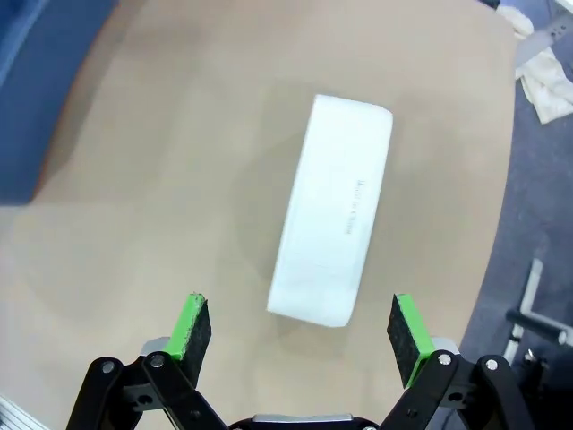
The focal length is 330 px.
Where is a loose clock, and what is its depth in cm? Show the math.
Location: (332, 210)
Endpoints: (306, 321), (356, 101)
Apparent size = √((356 - 306)² + (321 - 101)²) = 226 px
Physical size ≈ 13.2 cm
Depth = focal length × physical size / apparent size = 330 × 13.2 / 226 = 19.3 cm
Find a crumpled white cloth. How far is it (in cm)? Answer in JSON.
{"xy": [546, 62], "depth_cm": 99.8}
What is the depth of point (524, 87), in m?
1.037
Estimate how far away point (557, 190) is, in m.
1.032
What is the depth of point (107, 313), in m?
0.249
